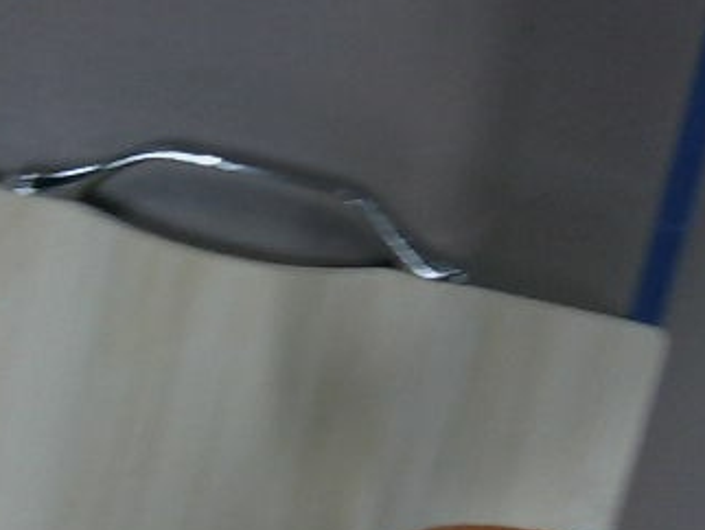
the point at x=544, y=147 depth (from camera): 11 inches.
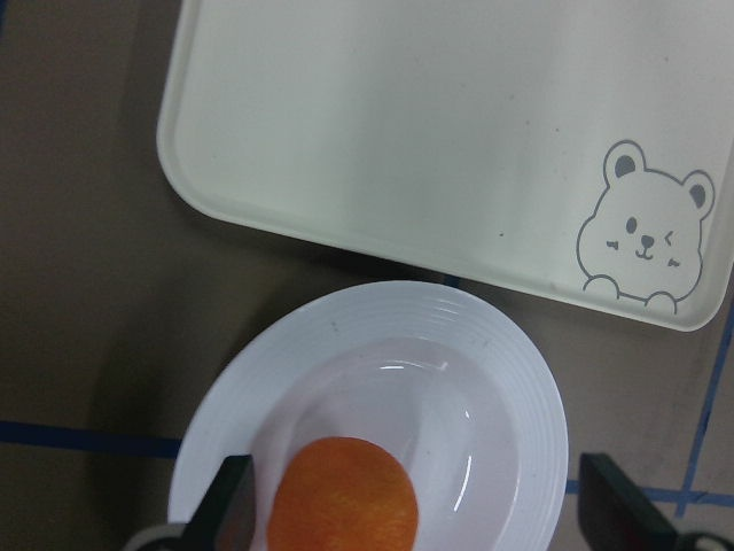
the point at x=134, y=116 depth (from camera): 10 inches.
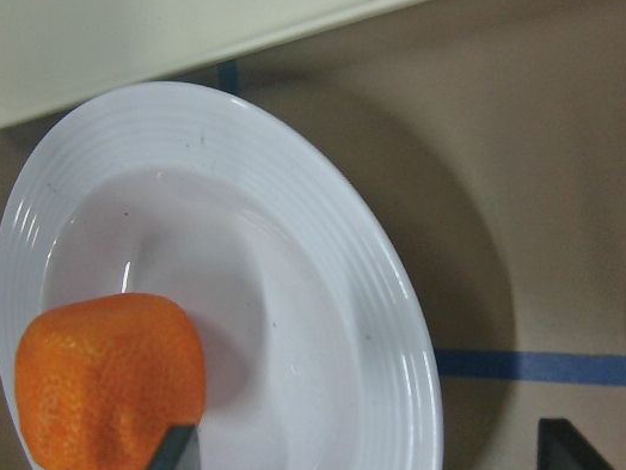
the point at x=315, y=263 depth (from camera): 7 inches.
